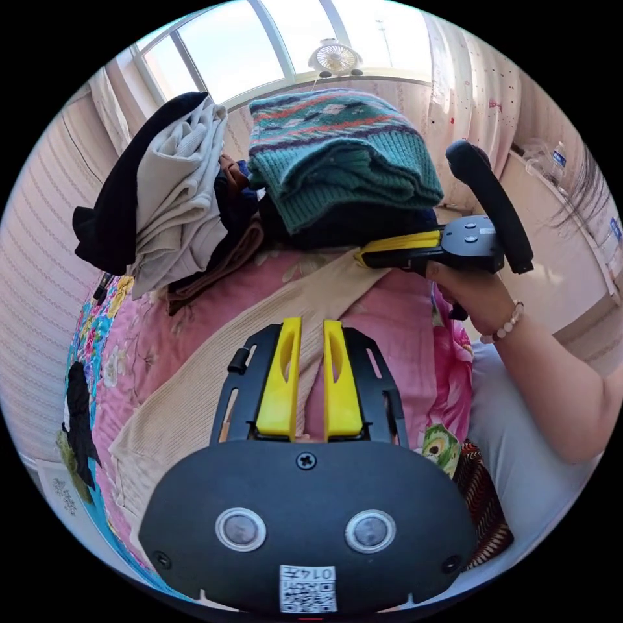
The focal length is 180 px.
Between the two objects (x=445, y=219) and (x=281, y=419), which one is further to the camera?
(x=445, y=219)

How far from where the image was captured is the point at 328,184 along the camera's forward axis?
0.182 meters

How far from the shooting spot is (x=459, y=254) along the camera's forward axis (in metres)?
0.118

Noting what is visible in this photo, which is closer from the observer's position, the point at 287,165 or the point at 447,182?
the point at 287,165

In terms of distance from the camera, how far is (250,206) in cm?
24.6

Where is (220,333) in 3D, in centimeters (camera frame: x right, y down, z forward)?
(-13.2, 2.1, 23.9)

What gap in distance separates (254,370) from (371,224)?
0.751 feet

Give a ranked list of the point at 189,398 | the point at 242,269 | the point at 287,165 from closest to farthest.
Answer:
the point at 287,165, the point at 189,398, the point at 242,269

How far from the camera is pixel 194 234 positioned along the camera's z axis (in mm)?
202

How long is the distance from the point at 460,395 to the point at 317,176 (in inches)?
12.59

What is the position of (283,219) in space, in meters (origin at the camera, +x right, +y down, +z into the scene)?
(-0.037, -0.127, 0.211)

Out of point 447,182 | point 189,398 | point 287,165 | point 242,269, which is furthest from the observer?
point 447,182

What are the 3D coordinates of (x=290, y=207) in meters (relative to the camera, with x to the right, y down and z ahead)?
(-0.029, -0.138, 0.202)

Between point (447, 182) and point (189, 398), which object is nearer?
point (189, 398)

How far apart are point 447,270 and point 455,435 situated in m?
0.202

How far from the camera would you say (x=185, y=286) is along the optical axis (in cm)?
29.7

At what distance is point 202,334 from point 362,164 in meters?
0.322

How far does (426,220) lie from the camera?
0.217 metres

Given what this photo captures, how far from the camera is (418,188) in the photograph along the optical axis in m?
0.175

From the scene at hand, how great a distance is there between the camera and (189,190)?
0.150 m

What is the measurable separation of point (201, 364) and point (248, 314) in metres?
0.104

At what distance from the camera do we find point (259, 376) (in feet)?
0.260

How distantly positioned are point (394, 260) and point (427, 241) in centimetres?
4.1
